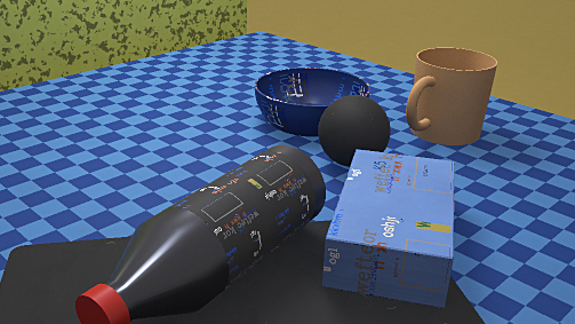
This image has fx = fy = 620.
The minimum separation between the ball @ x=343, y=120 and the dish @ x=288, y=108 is 1.6 centimeters.
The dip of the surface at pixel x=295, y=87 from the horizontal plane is 67°.
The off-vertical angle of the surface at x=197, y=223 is 67°.
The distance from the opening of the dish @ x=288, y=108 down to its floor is 3.8 centimeters.
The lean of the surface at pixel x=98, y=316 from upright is 0°.
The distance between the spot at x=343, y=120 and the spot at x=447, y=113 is 13.2 centimeters.
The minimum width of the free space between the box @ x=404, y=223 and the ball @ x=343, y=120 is 2.0 centimeters.
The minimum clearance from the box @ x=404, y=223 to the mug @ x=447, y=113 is 9.7 centimeters.
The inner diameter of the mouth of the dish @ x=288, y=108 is 12.0 centimeters.
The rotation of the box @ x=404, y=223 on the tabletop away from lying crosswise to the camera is 76°.
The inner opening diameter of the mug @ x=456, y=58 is 7.6 centimeters.
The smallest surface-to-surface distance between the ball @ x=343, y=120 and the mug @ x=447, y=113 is 3.1 centimeters.
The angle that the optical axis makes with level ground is 26°.
